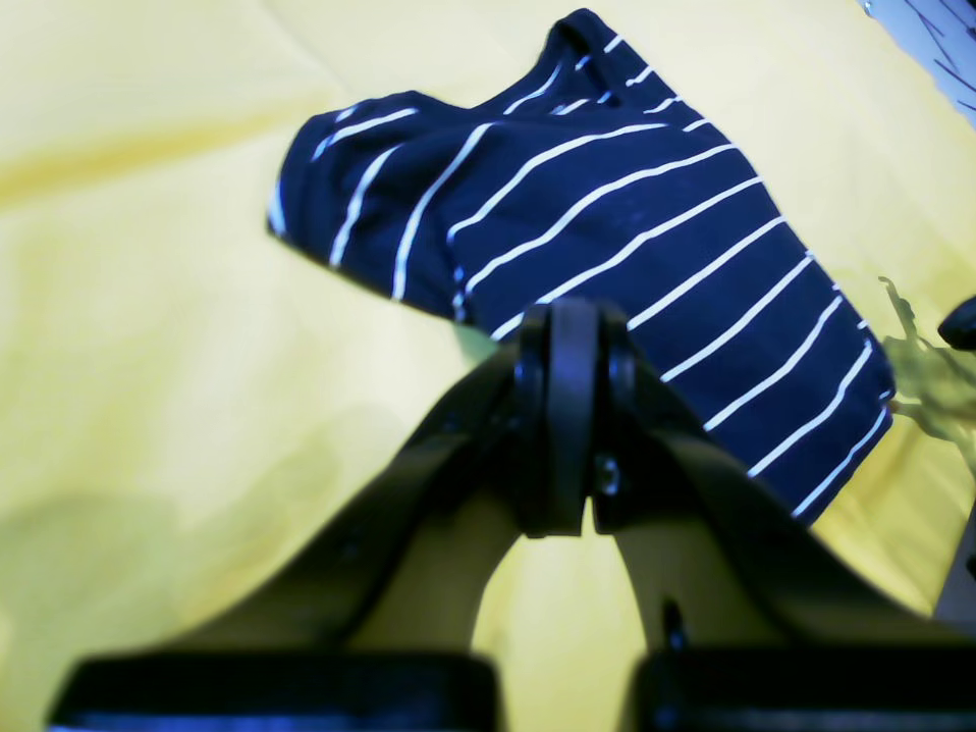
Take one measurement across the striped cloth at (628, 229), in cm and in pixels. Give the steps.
Actual size ≈ 32.6 cm
Opposite edges: (381, 97), (889, 369)
Size in the image = √((889 - 381)² + (369 - 97)²) = 576 px
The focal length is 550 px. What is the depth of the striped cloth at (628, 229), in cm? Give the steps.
Distance from the camera = focal length · actual size / size in the image = 550 · 32.6 / 576 = 31.1 cm
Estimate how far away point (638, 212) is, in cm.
29.8
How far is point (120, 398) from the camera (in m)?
0.183
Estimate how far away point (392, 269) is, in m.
0.239
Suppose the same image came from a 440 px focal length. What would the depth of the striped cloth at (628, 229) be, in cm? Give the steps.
Distance from the camera = focal length · actual size / size in the image = 440 · 32.6 / 576 = 24.9 cm
